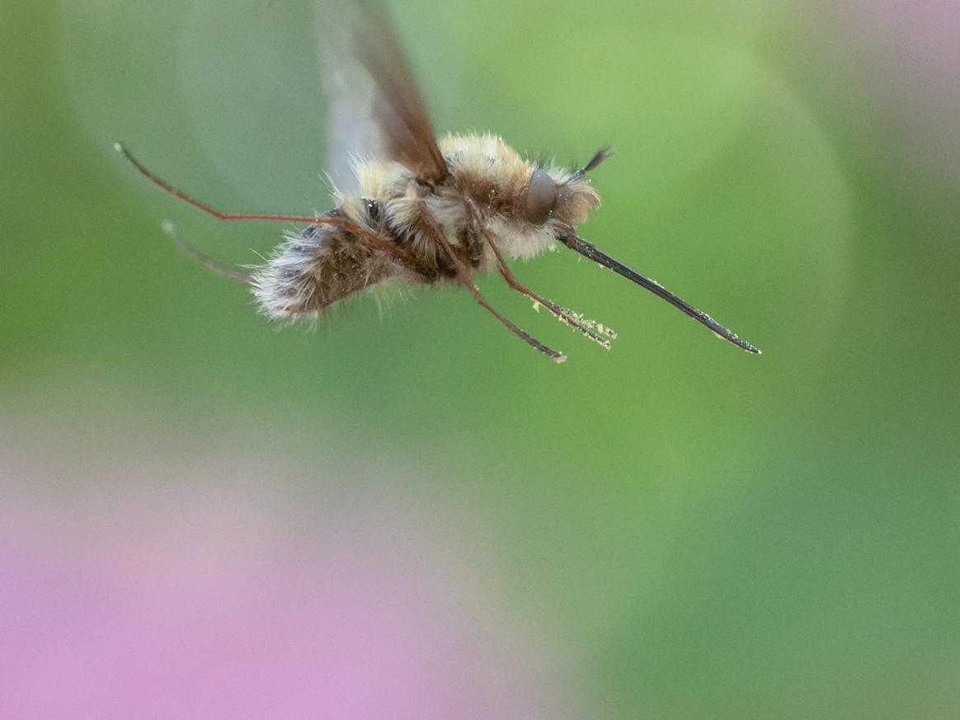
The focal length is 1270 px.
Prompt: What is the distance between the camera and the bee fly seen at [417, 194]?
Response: 35mm

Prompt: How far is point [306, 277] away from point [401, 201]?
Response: 4mm

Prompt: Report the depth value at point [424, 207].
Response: 35mm

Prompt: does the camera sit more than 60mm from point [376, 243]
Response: no

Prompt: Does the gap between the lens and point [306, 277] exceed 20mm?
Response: yes

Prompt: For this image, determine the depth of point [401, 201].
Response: 35mm

